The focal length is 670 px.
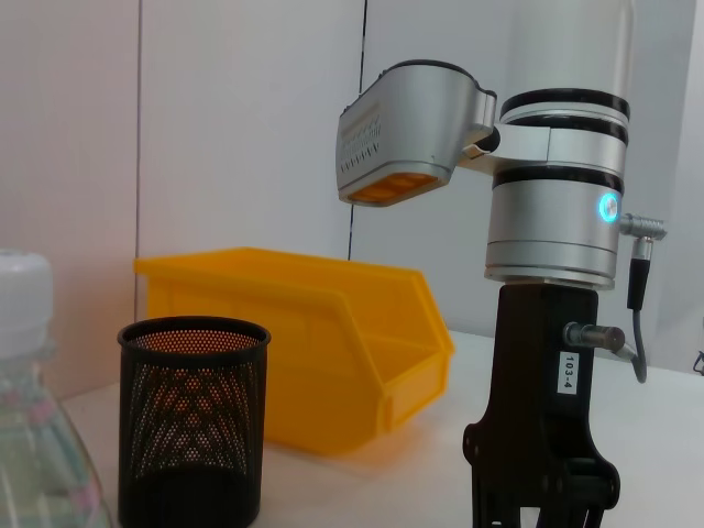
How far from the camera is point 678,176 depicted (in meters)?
0.771

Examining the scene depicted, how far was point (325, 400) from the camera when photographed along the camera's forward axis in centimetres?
45.5

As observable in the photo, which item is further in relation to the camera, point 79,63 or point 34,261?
point 79,63

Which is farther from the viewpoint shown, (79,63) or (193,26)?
(193,26)

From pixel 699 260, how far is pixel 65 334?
215.1cm

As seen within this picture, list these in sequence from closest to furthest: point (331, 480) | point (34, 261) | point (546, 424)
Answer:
1. point (34, 261)
2. point (546, 424)
3. point (331, 480)

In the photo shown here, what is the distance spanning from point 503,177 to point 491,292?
1.880 feet

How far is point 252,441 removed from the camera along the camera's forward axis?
36.9 centimetres

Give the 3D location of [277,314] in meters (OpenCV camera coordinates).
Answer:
(-0.046, 0.032, 0.461)

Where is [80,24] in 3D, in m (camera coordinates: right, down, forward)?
(-0.200, -0.184, 0.513)

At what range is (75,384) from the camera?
0.556 m

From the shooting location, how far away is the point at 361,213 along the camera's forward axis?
3.065 ft

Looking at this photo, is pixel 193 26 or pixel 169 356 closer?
pixel 169 356

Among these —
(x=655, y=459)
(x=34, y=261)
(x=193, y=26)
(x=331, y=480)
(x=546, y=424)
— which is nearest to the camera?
(x=34, y=261)

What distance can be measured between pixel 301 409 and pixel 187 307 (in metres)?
0.117

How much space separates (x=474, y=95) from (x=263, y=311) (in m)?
0.240

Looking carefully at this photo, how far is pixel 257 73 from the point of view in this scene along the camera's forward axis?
0.710m

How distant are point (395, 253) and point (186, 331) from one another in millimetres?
539

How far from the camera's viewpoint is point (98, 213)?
0.551 m

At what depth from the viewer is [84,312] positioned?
0.553 meters

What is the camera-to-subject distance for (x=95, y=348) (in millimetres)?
569

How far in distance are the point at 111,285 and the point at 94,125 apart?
0.134 m

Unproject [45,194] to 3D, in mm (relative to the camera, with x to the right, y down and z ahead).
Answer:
(-224, -55, 507)
